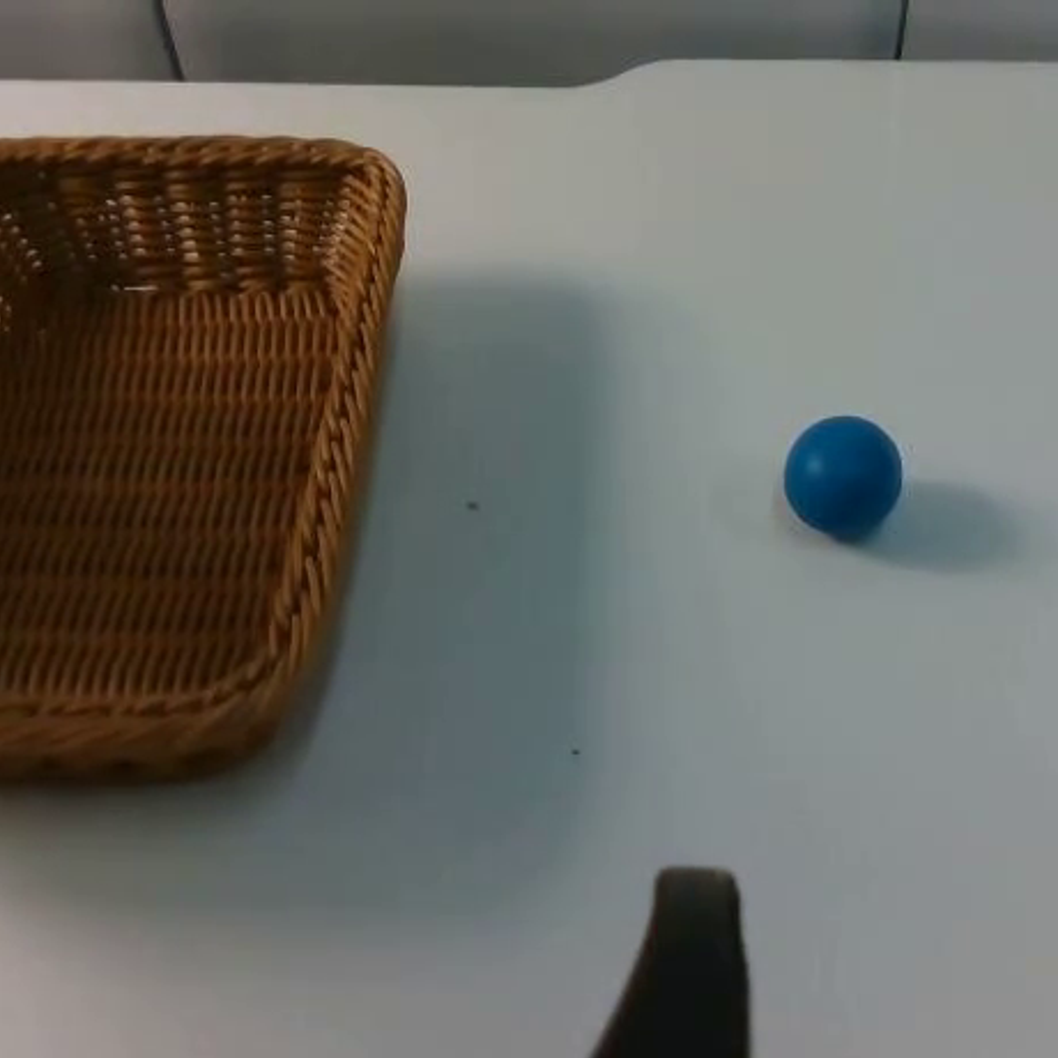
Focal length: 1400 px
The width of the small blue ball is 4 centimeters.
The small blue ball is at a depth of 50 centimeters.
